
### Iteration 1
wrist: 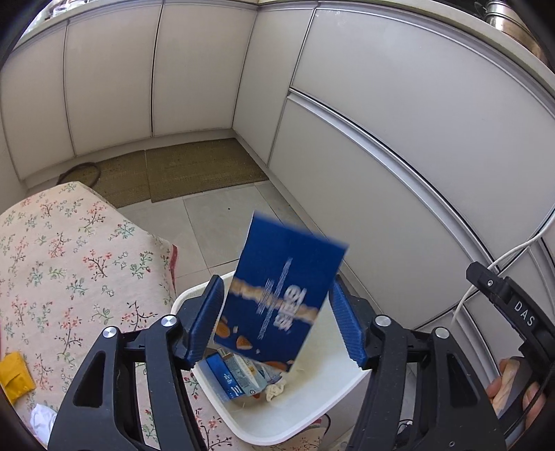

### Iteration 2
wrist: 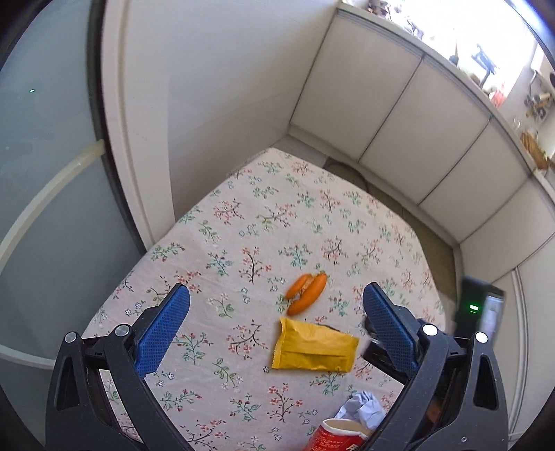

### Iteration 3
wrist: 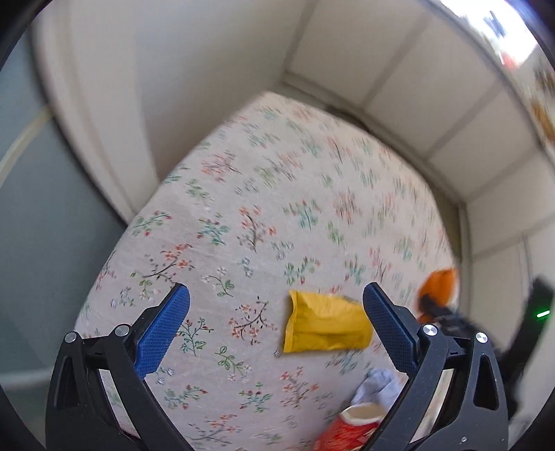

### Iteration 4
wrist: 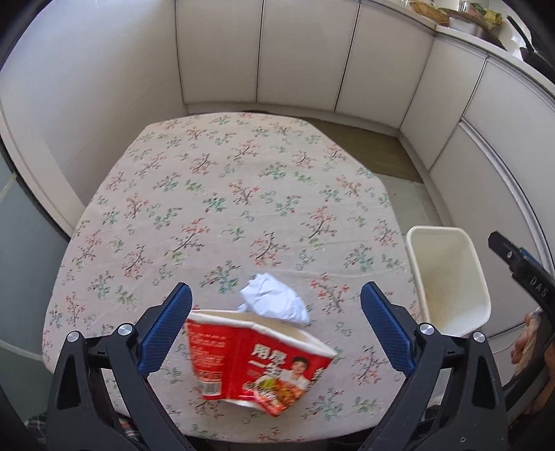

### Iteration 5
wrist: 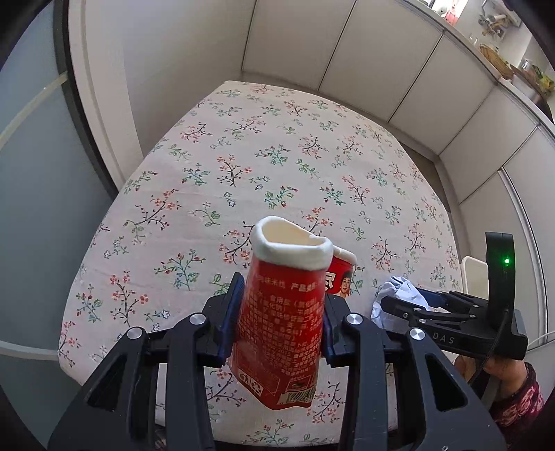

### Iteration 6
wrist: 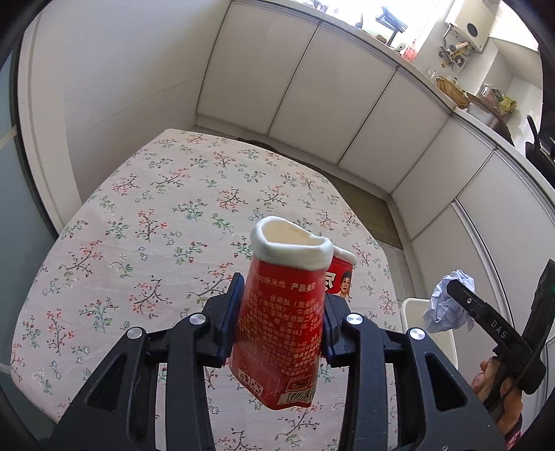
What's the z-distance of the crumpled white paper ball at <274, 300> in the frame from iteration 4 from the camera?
That's 202 mm.
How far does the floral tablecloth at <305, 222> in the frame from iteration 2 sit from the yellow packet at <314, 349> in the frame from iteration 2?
225 mm
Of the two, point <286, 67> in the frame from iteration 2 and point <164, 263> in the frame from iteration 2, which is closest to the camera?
Point <164, 263> in the frame from iteration 2, by the look of it.
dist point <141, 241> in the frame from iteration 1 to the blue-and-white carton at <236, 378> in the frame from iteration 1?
Roughly 305 mm.
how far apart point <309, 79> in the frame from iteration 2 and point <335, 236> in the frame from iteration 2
794 mm or so.
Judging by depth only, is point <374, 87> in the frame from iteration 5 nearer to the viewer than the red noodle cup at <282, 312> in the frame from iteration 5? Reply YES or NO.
NO.
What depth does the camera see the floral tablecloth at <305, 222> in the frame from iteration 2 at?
397 mm.
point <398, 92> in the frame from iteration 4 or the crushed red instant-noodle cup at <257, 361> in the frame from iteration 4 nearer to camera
The crushed red instant-noodle cup at <257, 361> in the frame from iteration 4, by the look of it.
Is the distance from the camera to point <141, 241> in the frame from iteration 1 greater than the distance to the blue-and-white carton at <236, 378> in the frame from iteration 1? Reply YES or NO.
NO.
